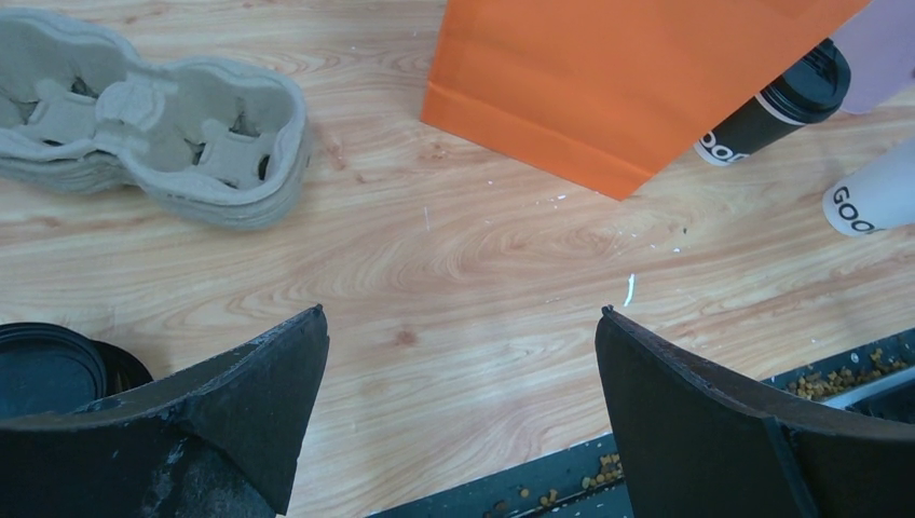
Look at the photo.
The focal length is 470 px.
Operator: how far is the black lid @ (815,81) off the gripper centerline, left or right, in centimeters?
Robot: 30.2 centimeters to the right
